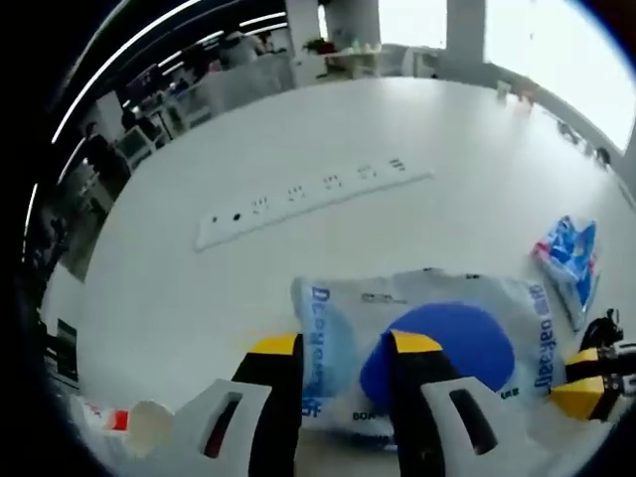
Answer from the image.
Which is the closer of the two, the white table at (328, 129) or the spot at pixel (191, 254)? The spot at pixel (191, 254).
What's the depth to the spot at pixel (196, 174)? Approximately 11.9 in.
Tell me how far into the scene the spot at pixel (314, 301) sits, measured from the camera. Approximately 5.1 in.
Find the distance between the spot at pixel (363, 249) and the camera. Approximately 7.0 in.
What is the distance between the camera and the spot at pixel (512, 238)? Approximately 6.5 in.
